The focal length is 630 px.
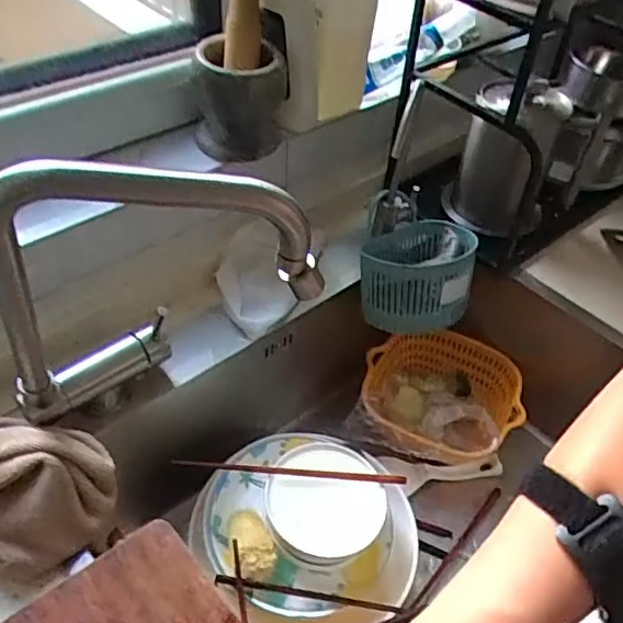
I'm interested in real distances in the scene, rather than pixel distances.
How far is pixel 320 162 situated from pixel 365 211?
10.3 centimetres

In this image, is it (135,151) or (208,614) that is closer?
(208,614)

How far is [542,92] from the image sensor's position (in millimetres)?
787

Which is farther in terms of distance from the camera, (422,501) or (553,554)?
(422,501)

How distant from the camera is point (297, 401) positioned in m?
0.934

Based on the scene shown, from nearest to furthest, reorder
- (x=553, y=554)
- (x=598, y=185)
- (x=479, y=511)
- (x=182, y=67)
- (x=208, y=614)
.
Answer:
(x=553, y=554)
(x=208, y=614)
(x=182, y=67)
(x=479, y=511)
(x=598, y=185)

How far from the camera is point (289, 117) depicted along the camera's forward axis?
736 mm

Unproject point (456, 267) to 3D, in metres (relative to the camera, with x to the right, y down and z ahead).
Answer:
(0.172, -0.053, 0.751)

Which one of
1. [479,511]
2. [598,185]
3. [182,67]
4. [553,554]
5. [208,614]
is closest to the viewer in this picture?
[553,554]

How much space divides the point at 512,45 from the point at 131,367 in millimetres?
671

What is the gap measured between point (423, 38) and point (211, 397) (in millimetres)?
554

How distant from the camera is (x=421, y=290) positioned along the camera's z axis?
75.0 centimetres

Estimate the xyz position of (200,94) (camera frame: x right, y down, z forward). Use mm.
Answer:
(-113, -219, 641)

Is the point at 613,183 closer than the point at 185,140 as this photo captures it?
No

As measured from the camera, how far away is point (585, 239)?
88.9cm

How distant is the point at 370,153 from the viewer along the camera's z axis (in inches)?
32.79

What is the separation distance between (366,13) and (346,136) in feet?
0.515

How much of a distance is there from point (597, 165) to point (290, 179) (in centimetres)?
46.9

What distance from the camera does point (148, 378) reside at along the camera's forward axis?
2.217ft

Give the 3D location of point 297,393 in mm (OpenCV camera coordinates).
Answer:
(-20, 120, 931)

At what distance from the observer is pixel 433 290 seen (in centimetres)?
75.7

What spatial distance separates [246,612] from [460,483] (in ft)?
1.183

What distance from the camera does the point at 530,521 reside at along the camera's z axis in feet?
1.082
